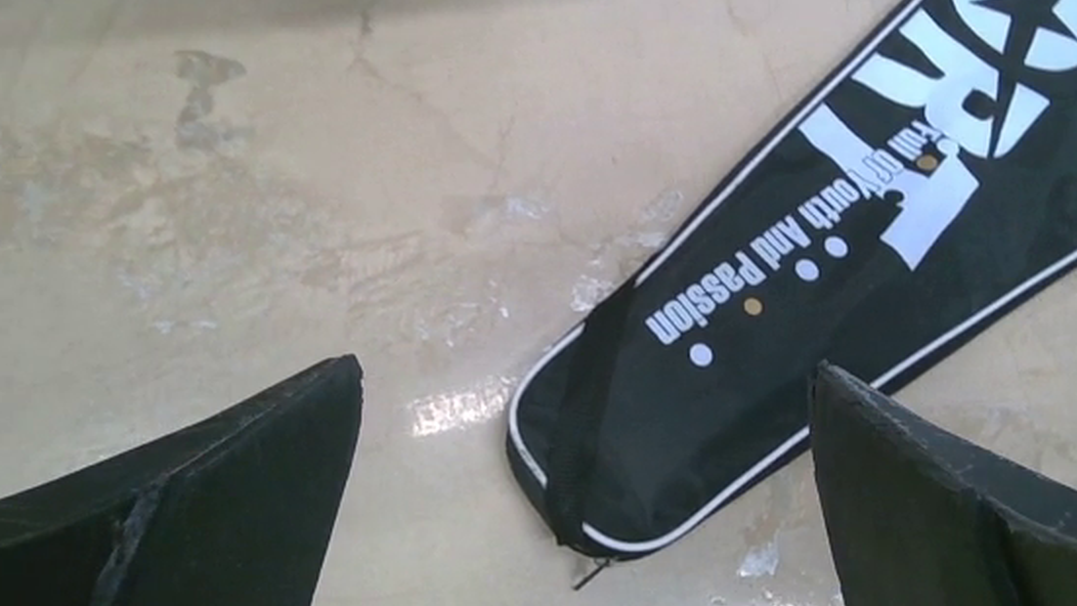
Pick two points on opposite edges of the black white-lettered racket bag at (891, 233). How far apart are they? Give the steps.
True span ≈ 16.0 cm
Endpoints: (801, 106), (966, 339)
Apparent span = √((966 - 801)² + (339 - 106)²) = 286 px
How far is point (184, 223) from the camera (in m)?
0.35
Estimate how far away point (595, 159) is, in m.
0.42
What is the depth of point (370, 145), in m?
0.39
